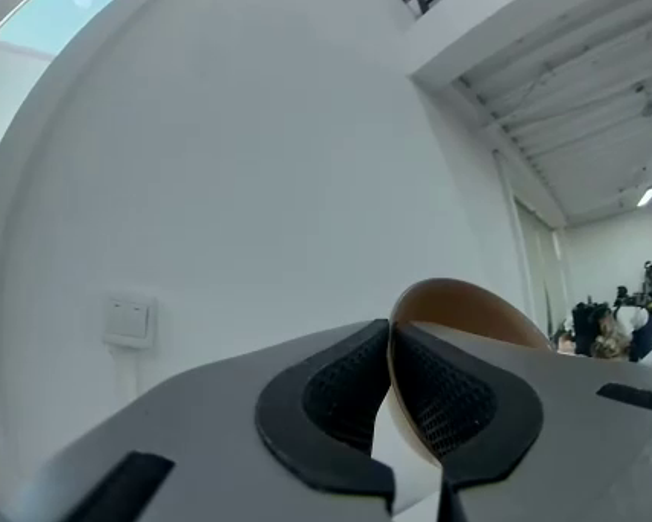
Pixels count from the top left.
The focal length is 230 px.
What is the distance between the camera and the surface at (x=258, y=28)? ~50.9 cm.
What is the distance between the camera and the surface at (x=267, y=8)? ~52.4 cm.
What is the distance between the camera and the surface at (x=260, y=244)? ~49.6 cm.
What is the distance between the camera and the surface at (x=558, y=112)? ~97.2 cm.
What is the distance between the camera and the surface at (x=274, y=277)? ~50.5 cm.
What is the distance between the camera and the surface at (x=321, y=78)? ~61.6 cm.
